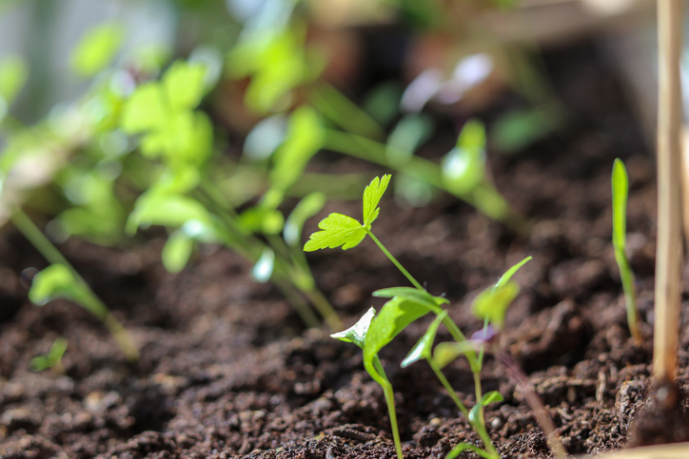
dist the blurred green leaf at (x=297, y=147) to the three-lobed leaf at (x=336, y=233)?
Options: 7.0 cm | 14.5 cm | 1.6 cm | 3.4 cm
7.0 cm
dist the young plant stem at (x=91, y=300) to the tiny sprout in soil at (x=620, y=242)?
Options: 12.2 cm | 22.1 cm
12.2 cm
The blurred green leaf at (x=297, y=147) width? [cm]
0.8 cm.
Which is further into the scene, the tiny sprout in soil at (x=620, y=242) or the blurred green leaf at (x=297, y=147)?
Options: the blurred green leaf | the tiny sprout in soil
the blurred green leaf
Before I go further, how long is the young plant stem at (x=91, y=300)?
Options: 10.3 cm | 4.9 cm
4.9 cm
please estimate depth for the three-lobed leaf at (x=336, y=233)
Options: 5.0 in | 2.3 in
5.0 in
